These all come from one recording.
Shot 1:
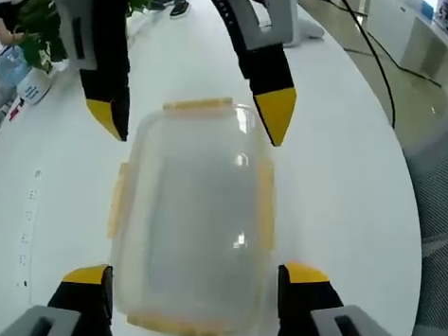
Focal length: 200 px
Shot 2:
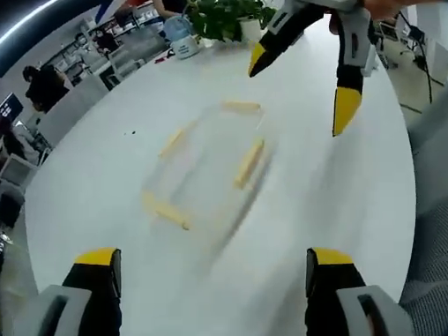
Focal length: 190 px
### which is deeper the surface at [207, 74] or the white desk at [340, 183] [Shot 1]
Of the surface at [207, 74] and the white desk at [340, 183], the camera is farther from the surface at [207, 74].

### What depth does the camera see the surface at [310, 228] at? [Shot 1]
The distance from the camera to the surface at [310, 228] is 7.0 inches.

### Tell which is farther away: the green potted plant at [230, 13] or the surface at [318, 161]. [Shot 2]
Given the green potted plant at [230, 13] and the surface at [318, 161], the farther one from the lens is the green potted plant at [230, 13].

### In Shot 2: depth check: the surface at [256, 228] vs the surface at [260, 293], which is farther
Of the surface at [256, 228] and the surface at [260, 293], the one farther from the camera is the surface at [256, 228].

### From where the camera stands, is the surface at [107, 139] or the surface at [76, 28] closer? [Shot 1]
The nearer to the camera, of the surface at [107, 139] and the surface at [76, 28], is the surface at [76, 28].

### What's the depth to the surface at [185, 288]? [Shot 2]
The depth of the surface at [185, 288] is 7.2 inches.

